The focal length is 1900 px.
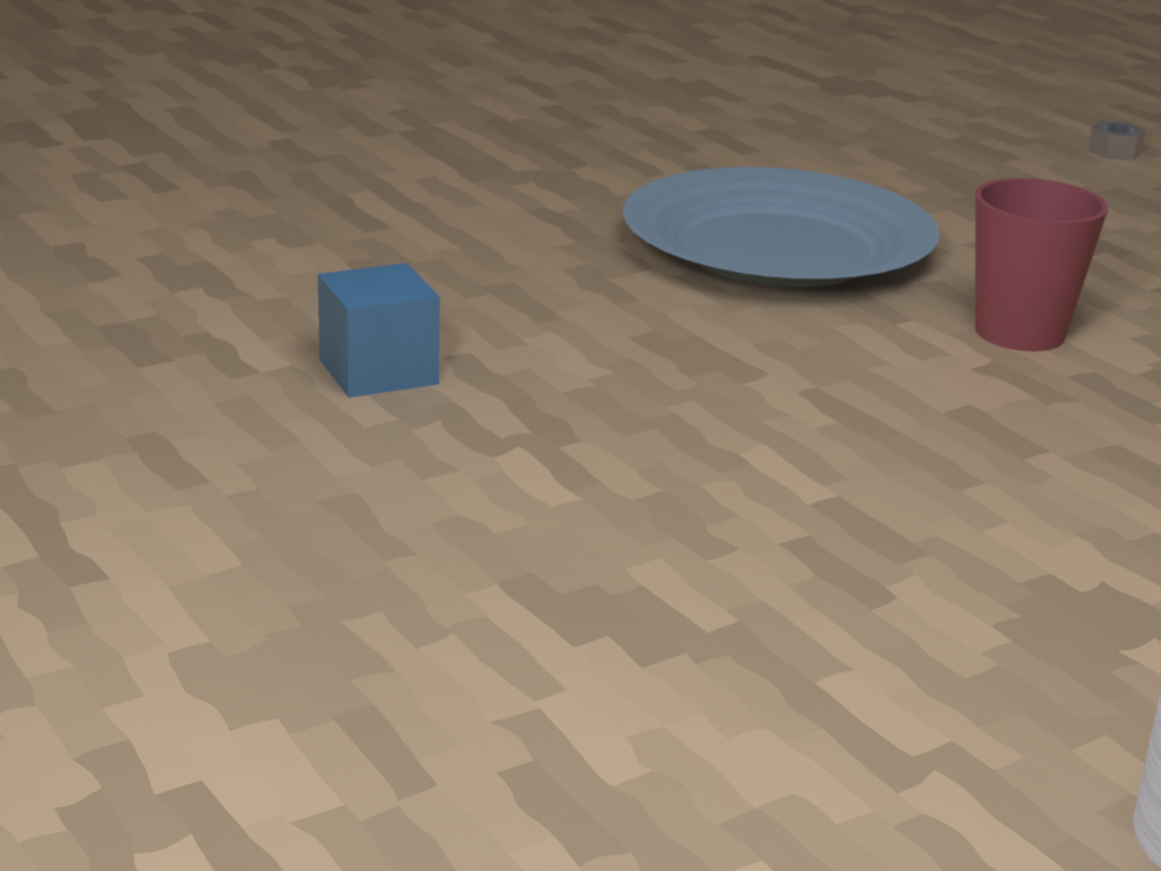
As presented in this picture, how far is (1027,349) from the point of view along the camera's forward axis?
997mm

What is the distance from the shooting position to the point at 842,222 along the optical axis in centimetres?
114.4

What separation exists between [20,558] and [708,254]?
1.538 feet

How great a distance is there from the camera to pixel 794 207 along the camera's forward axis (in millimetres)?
1160

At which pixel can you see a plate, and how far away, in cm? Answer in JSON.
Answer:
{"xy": [781, 225], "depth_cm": 114.0}

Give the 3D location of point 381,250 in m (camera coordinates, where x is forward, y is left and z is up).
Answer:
(1.087, 0.114, 0.106)

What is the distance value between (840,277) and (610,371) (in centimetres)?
15.4

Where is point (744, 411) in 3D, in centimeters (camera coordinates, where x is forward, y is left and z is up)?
(91.8, -7.9, 1.1)

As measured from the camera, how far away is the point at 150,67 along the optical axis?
1.391 meters

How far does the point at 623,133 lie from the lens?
130.0 cm

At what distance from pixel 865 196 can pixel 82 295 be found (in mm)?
467

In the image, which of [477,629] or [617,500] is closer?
[477,629]

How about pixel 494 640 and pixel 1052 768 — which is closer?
pixel 1052 768

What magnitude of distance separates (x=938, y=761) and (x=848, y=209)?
542mm

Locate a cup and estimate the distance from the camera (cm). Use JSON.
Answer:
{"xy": [1032, 258], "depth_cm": 96.7}

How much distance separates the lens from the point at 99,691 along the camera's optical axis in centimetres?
68.8

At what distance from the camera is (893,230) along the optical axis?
3.667ft

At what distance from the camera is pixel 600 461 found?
86.5cm

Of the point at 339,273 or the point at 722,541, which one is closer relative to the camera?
the point at 722,541
